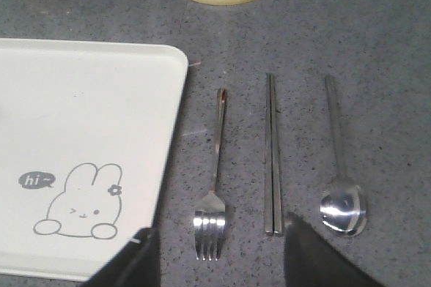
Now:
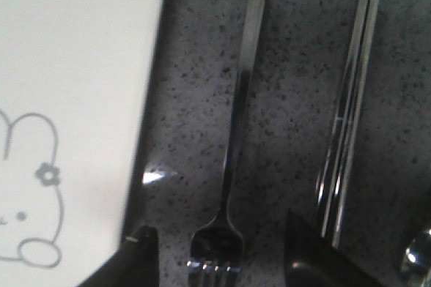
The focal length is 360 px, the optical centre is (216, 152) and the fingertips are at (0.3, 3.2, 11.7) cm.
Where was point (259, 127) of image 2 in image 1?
[228, 161]
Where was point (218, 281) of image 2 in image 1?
[213, 240]
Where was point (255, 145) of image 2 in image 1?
[227, 169]
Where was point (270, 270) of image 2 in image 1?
[245, 231]
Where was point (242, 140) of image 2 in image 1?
[220, 166]
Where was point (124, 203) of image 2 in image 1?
[157, 198]
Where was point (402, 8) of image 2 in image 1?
[287, 112]
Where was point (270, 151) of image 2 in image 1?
[235, 171]
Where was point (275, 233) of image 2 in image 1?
[245, 210]
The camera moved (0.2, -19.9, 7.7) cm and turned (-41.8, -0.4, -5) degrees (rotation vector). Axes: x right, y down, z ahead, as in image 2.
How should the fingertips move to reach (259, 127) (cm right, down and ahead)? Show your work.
Match in image 1: (228, 161)
Lens distortion: small
Without the rotation = (228, 161) rotated by (41.8, 0.4, 5) degrees = (248, -152)
Disparity in y = -152 - 127 = -279 px
Pixels from centre = -152 - 152 = -304 px
Depth = (focal length * move down - pixels from centre * move ahead) / disparity = (360 * (-19.9) - (-304) * 7.7) / (-279) = (-7164 - (-2340.8)) / (-279) = -4823.2 / (-279) = 17.3 cm
Right of the camera = (x - centre x) * depth / focal length = (259 - 216) * 17.3 / 360 = 2.1 cm
Down from the camera = (y - centre y) * depth / focal length = (127 - 152) * 17.3 / 360 = -1.2 cm
Offset = (right, down, depth) - fingertips = (2.1, -1.2, 17.3) - (0.3, 3.2, 11.7) = (1.8, -4.4, 5.6) cm
Would the fingertips close on that exact spot? no
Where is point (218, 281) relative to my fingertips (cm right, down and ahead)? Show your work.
Match in image 1: (213, 240)
Lens distortion: small
Without the rotation = (213, 240) rotated by (41.8, 0.4, 5) degrees = (220, -40)
Disparity in y = -40 - 281 = -321 px
Pixels from centre = -40 - 152 = -192 px
Depth = (focal length * move down - pixels from centre * move ahead) / disparity = (360 * (-19.9) - (-192) * 7.7) / (-321) = (-7164 - (-1478.4)) / (-321) = -5685.6 / (-321) = 17.7 cm
Right of the camera = (x - centre x) * depth / focal length = (218 - 216) * 17.7 / 360 = 0.1 cm
Down from the camera = (y - centre y) * depth / focal length = (281 - 152) * 17.7 / 360 = 6.3 cm
Offset = (right, down, depth) - fingertips = (0.1, 6.3, 17.7) - (0.3, 3.2, 11.7) = (-0.2, 3.1, 6.0) cm
Would the fingertips close on that exact spot? no
